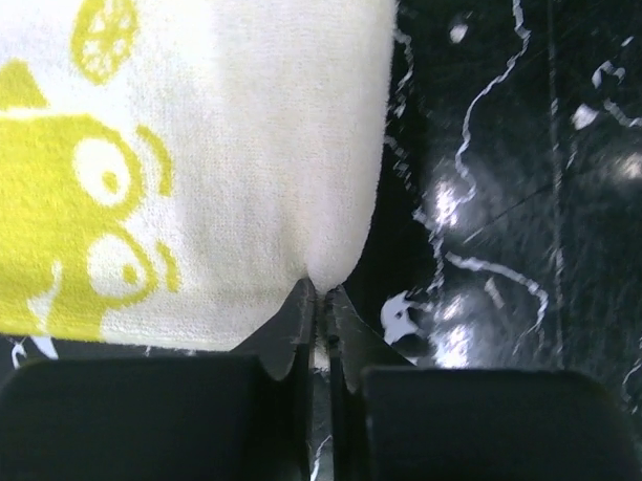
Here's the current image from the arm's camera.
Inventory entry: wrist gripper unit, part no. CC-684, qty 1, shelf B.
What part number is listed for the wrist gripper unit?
CC-684
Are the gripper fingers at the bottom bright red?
No, they're black.
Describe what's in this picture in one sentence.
A black gripper is pinching the edge of a white cloth with a yellow cartoon print, above a shiny black surface with white marble-like veins.
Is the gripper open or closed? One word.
Closed
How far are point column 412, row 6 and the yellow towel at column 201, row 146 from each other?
around 83 mm
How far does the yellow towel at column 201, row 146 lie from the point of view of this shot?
around 139 mm
